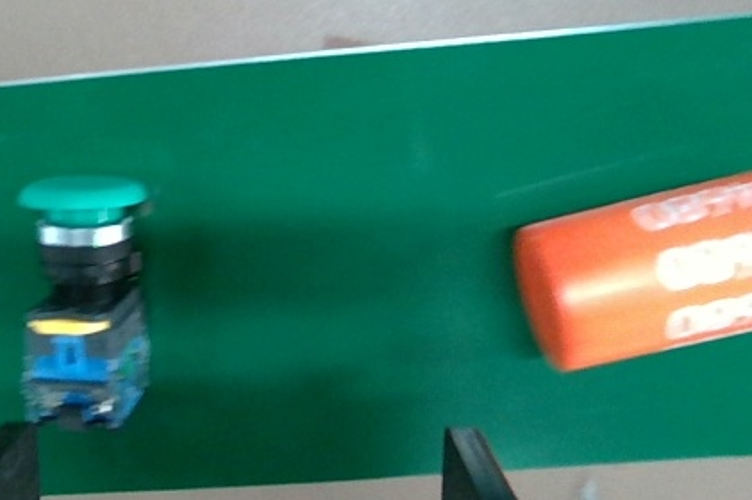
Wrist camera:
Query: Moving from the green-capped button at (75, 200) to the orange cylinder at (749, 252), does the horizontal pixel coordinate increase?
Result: Yes.
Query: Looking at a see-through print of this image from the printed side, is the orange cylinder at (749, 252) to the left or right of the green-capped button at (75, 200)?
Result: Right.
